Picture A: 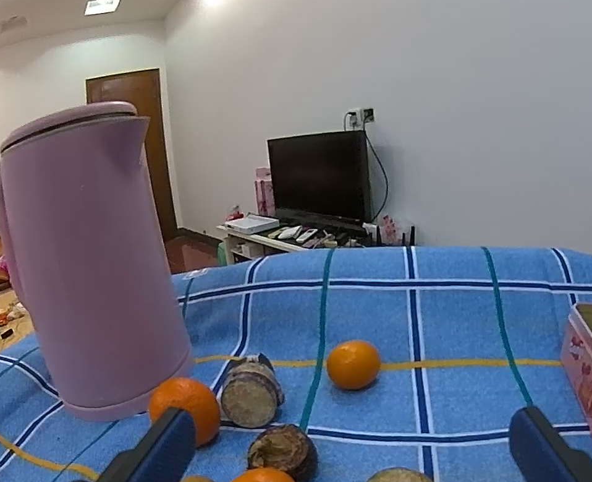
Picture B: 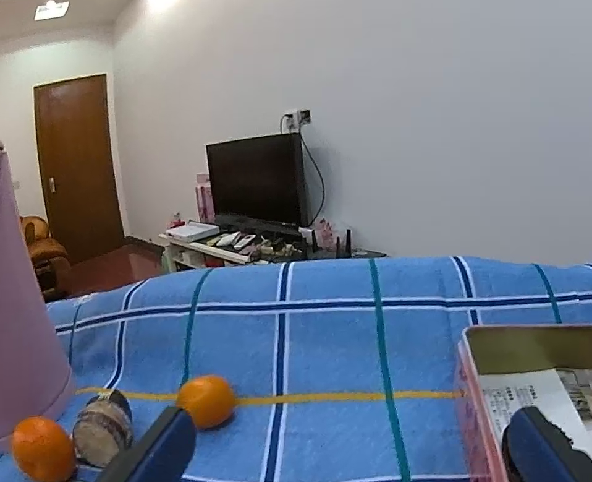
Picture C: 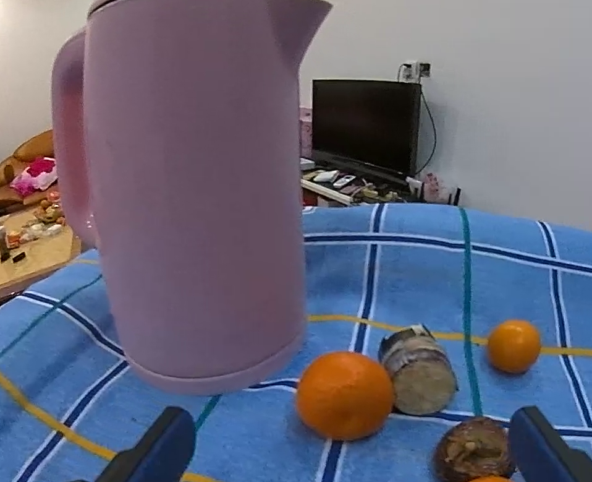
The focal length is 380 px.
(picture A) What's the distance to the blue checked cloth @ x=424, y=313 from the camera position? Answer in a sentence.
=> Relative to the camera, the blue checked cloth @ x=424, y=313 sits at a depth of 31 centimetres.
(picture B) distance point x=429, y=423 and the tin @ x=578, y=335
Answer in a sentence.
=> The estimated distance from the tin @ x=578, y=335 to point x=429, y=423 is 14 centimetres.
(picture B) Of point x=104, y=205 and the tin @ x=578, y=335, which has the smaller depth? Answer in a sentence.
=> When point x=104, y=205 and the tin @ x=578, y=335 are compared by distance to the camera, the closer is the tin @ x=578, y=335.
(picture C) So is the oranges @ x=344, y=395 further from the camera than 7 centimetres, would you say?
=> yes
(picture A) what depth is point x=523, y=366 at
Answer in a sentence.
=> Point x=523, y=366 lies at roughly 25 centimetres from the camera.
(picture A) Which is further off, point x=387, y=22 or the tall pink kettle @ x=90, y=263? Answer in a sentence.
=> Between the tall pink kettle @ x=90, y=263 and point x=387, y=22, the one that lies farther from the camera is point x=387, y=22.
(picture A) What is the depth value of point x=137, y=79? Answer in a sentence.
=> The z-distance from the camera to point x=137, y=79 is 396 centimetres.
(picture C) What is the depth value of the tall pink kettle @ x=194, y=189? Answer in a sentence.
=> The distance from the camera to the tall pink kettle @ x=194, y=189 is 17 centimetres.
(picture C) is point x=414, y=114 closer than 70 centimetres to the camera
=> no
